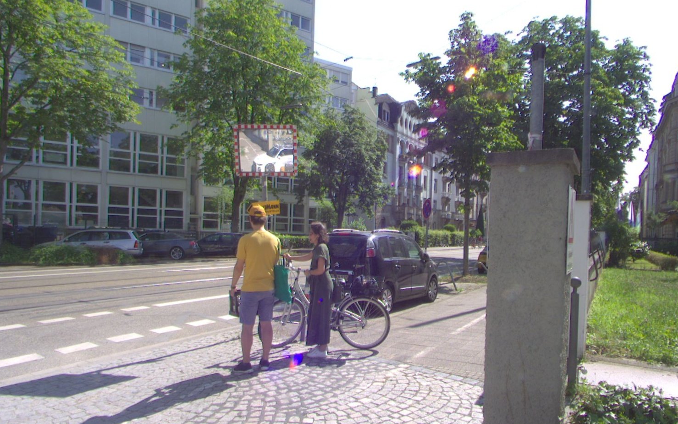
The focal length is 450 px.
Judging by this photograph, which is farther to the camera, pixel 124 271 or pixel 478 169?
pixel 478 169

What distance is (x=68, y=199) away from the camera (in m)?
29.9

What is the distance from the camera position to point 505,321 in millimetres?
7944

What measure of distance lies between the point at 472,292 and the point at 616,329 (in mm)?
6362

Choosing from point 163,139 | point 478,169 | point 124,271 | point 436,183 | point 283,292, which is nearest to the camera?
point 283,292

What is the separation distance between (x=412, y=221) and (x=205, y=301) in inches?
1942

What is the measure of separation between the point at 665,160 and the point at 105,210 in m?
61.4

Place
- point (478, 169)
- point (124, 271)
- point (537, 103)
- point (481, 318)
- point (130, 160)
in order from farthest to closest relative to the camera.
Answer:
point (130, 160) > point (478, 169) > point (124, 271) > point (481, 318) > point (537, 103)

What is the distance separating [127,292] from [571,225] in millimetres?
10545

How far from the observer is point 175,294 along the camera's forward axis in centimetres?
1068

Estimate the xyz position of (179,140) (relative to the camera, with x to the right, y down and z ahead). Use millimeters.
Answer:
(-10400, -4463, 29930)

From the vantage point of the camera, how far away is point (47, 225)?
23.9m

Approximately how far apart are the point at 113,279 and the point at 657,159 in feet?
244

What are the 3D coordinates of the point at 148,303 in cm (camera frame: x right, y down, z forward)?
(-392, 181, 930)

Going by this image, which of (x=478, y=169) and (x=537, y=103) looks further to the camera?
(x=478, y=169)

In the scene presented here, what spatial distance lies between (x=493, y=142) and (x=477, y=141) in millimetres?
1064

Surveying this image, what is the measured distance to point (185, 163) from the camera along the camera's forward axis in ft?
111

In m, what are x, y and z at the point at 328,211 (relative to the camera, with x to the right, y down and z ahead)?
(-1.00, 0.00, 47.45)

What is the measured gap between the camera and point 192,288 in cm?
1178

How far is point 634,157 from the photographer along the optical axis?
30220 mm

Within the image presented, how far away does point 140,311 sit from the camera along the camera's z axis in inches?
333

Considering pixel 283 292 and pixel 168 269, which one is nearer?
pixel 283 292

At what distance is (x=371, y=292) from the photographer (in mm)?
5737
